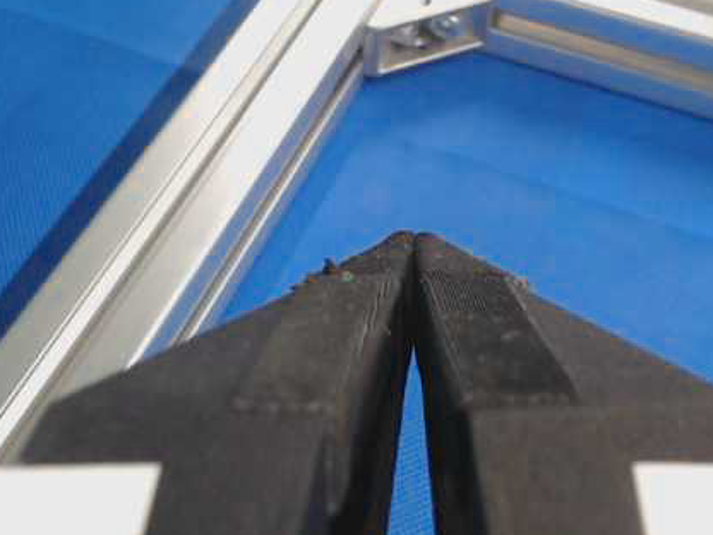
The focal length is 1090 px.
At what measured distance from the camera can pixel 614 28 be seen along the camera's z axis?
311 mm

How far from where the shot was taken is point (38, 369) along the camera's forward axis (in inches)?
9.25

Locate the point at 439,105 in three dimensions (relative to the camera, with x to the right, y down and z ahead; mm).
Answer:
(24, -47, 317)

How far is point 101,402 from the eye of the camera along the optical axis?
82 millimetres

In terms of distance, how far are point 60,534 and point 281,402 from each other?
0.064 feet

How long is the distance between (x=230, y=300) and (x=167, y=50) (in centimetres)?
9.6

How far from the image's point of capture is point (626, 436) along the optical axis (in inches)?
2.93

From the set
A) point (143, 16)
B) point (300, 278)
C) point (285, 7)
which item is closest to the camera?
point (300, 278)

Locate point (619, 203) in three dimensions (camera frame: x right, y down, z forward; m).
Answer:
(0.072, -0.018, 0.296)

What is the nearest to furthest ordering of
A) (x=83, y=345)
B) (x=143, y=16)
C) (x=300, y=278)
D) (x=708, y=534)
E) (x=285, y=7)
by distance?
1. (x=708, y=534)
2. (x=83, y=345)
3. (x=300, y=278)
4. (x=285, y=7)
5. (x=143, y=16)

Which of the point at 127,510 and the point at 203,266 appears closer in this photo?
the point at 127,510

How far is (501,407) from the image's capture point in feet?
0.261

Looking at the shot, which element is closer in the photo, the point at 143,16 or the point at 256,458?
the point at 256,458

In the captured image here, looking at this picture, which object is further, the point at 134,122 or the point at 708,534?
the point at 134,122

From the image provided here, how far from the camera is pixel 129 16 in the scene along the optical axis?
1.107 feet

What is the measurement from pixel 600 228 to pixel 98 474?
9.21 inches

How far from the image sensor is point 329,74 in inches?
11.57

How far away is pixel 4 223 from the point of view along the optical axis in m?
0.285

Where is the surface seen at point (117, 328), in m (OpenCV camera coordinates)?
(-0.053, 0.013, 0.243)

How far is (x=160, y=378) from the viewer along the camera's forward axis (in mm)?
87

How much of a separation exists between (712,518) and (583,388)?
18mm

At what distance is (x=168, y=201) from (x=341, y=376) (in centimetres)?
18.3

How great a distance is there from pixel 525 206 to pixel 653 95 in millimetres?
60
